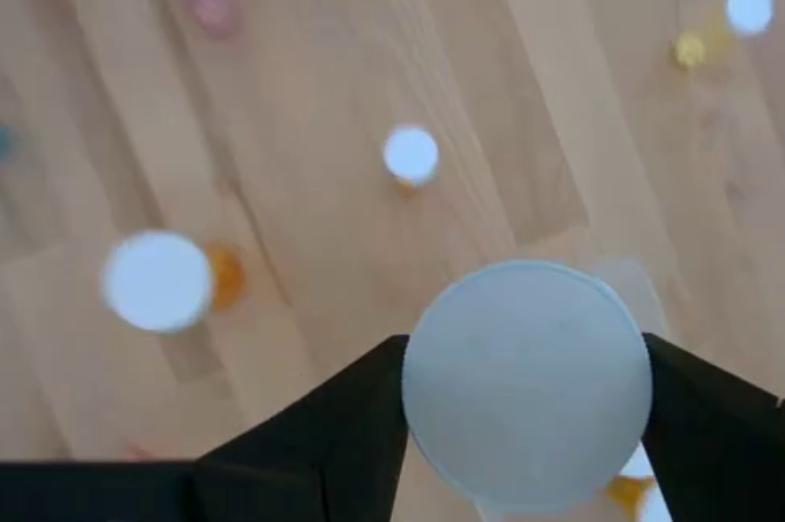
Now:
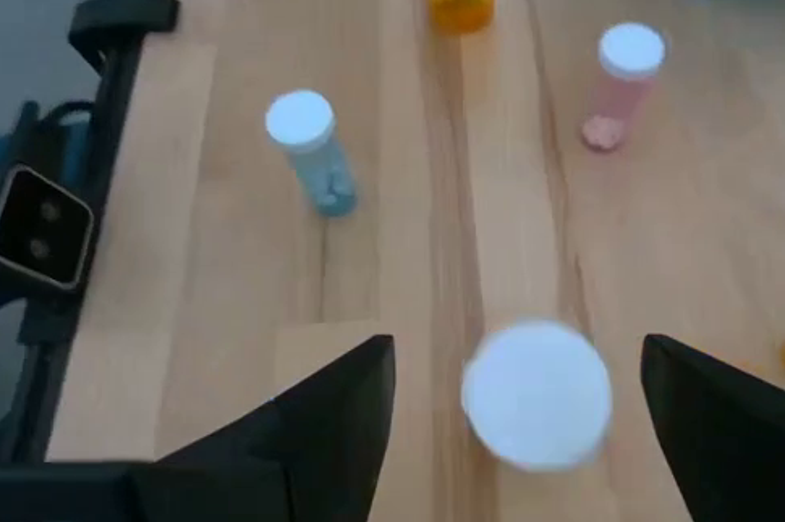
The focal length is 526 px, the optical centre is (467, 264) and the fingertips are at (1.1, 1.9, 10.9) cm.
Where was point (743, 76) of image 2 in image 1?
out of view
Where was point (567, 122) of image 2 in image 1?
[180, 7]
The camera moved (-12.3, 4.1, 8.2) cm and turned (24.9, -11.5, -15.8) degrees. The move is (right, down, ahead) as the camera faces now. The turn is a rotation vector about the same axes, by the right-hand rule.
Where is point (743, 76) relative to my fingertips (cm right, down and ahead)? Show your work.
Same point in image 1: out of view, so can't triangulate
Estimated depth ≈ 28.8 cm
Right of the camera ≈ 15.3 cm
Down from the camera ≈ -10.4 cm
Offset = (right, down, depth) - fingertips = (15.3, -10.4, 28.8) - (1.1, 1.9, 10.9) = (14.2, -12.3, 17.9) cm
Between the fingers? no
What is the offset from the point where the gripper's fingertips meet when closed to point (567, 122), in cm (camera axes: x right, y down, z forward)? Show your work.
Same point in image 1: (180, 7)
Lens distortion: small
Corrected for the turn = (180, 7) rotated by (-24.9, 11.5, 15.8) degrees = (366, 218)
Disparity in x = 366 - 567 = -201 px
Pixels from centre = 366 - 467 = -101 px
Depth = (focal length · move right - pixels from centre · move ahead) / disparity = (526 · (-12.3) - (-101) · 8.2) / (-201) = (-6469.8 - (-828.2)) / (-201) = -5641.6 / (-201) = 28.1 cm
Right of the camera = (x - centre x) · depth / focal length = (567 - 467) · 28.1 / 526 = 5.3 cm
Down from the camera = (y - centre y) · depth / focal length = (122 - 264) · 28.1 / 526 = -7.6 cm
Offset = (right, down, depth) - fingertips = (5.3, -7.6, 28.1) - (1.1, 1.9, 10.9) = (4.2, -9.5, 17.2) cm
Between the fingers? no
